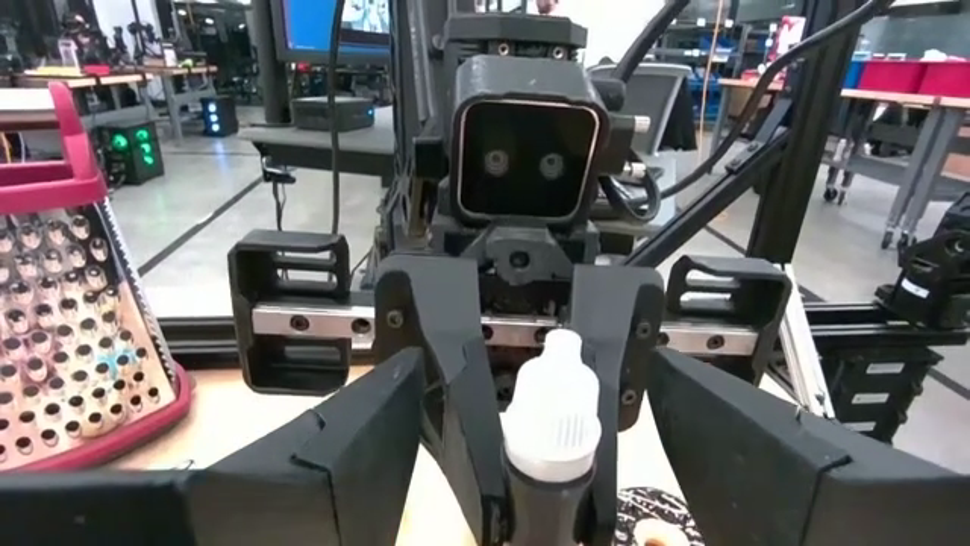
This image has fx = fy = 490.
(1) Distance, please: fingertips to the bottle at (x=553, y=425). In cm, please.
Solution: 2.2
